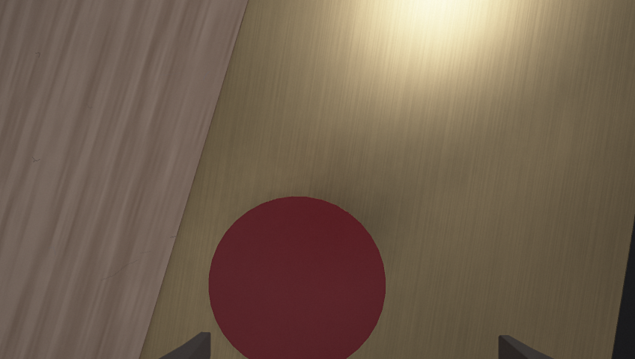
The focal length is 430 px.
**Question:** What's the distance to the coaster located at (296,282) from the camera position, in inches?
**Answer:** Roughly 10 in.

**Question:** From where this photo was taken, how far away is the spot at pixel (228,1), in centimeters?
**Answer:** About 24 cm from the camera.

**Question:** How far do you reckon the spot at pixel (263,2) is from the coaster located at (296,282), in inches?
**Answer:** It comes to 6 in.

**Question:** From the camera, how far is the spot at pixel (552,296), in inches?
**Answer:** I'd estimate 10 in.

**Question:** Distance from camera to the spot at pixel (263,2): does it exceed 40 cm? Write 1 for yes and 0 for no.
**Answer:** 0

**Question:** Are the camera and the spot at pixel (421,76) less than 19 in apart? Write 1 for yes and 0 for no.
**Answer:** 1

